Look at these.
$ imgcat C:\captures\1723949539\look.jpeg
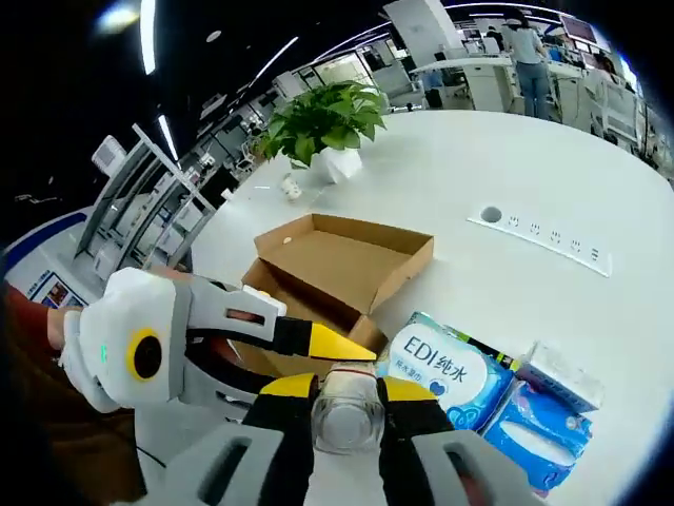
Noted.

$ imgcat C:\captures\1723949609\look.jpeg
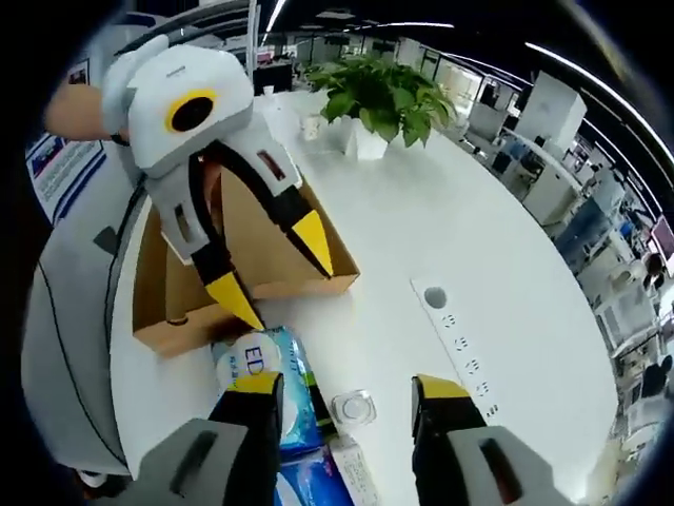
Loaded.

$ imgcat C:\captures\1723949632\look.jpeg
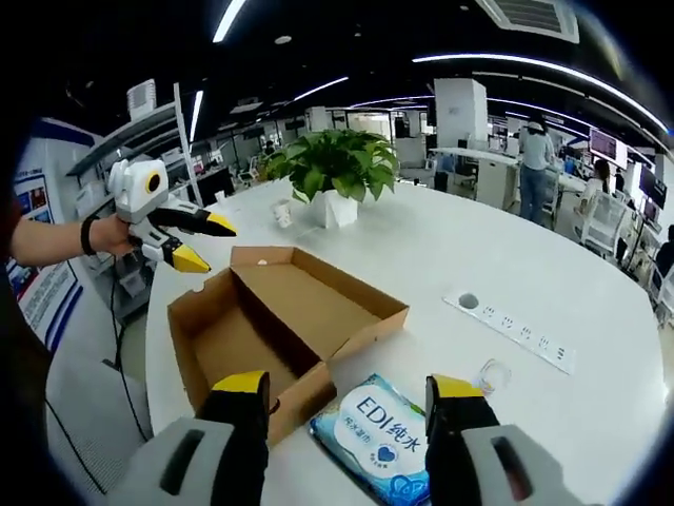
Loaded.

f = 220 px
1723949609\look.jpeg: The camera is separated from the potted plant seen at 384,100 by 38.9 cm.
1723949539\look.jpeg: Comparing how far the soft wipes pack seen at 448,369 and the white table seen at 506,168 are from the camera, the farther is the white table.
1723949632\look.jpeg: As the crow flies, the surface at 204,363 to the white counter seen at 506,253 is 70.7 cm.
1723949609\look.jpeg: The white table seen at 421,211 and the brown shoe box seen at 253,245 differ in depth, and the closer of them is the brown shoe box.
